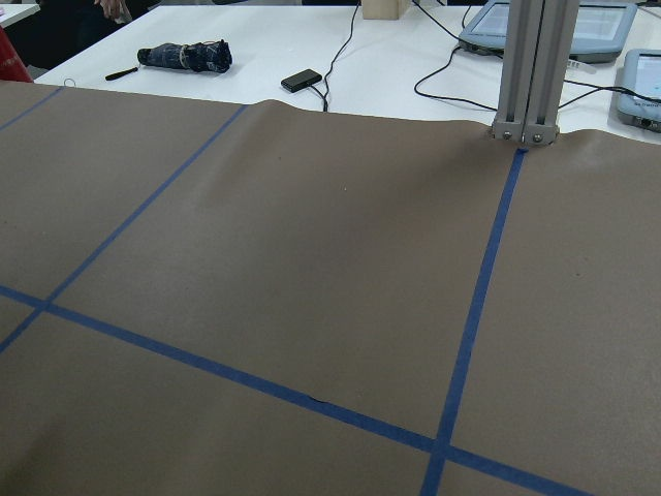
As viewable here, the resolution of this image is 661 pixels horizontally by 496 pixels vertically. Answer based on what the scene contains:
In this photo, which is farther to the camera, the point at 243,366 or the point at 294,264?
the point at 294,264

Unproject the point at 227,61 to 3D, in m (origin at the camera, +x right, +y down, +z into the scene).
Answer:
(-0.231, -0.414, 1.067)

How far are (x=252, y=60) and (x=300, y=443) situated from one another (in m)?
0.96

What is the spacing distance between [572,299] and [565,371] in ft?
0.23

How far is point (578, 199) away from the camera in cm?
47.5

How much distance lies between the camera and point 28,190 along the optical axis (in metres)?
0.64

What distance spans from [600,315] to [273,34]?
3.492 ft

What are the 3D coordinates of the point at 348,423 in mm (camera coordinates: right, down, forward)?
(13, 129, 348)

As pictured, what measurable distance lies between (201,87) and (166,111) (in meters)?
0.32

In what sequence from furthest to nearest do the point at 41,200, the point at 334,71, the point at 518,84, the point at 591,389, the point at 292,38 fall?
the point at 292,38
the point at 334,71
the point at 41,200
the point at 518,84
the point at 591,389

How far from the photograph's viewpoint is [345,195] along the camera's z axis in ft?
1.75

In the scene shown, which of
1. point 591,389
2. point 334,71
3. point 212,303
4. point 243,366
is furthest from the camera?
point 334,71

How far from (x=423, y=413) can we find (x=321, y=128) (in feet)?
1.36

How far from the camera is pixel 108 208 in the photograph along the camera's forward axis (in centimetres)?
58.4

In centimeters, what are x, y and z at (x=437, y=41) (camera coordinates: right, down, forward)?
(23.0, -44.1, 102.8)

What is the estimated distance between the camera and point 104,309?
0.46m

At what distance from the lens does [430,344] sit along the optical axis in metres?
0.38

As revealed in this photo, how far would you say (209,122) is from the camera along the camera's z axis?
2.293 feet

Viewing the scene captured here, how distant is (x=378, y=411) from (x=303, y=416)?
5.6 centimetres

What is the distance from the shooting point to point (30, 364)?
1.407ft

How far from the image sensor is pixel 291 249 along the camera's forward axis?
485 millimetres

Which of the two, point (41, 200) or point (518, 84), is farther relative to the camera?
point (41, 200)

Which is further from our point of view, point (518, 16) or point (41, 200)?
point (41, 200)
